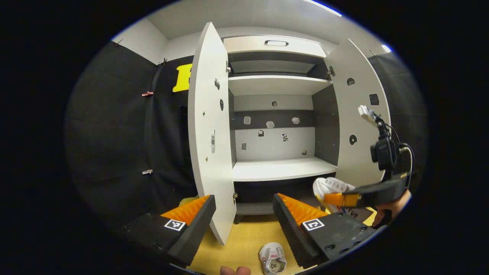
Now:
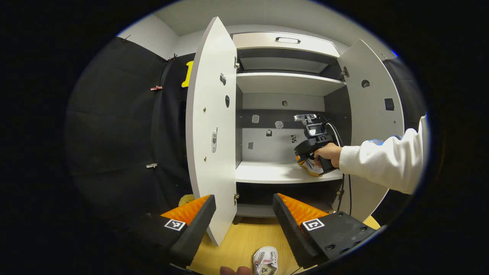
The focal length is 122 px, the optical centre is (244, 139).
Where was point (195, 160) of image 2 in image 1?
[198, 160]
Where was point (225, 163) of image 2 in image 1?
[223, 163]
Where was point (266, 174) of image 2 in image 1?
[262, 172]
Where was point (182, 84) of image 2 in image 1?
[173, 89]
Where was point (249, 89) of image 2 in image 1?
[240, 92]
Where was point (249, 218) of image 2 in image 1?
[250, 216]
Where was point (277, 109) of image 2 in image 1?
[267, 109]
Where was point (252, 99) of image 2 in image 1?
[243, 102]
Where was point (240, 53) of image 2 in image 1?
[231, 57]
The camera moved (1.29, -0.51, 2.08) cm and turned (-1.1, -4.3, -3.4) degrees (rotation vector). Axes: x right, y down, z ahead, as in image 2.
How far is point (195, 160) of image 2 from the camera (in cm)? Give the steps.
Match in image 1: (198, 160)
Lens distortion: too large to triangulate
Depth by eye: about 17.6 cm
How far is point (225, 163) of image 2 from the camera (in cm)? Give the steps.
Match in image 1: (223, 163)
Lens distortion: too large to triangulate
Depth by eye: about 32.1 cm
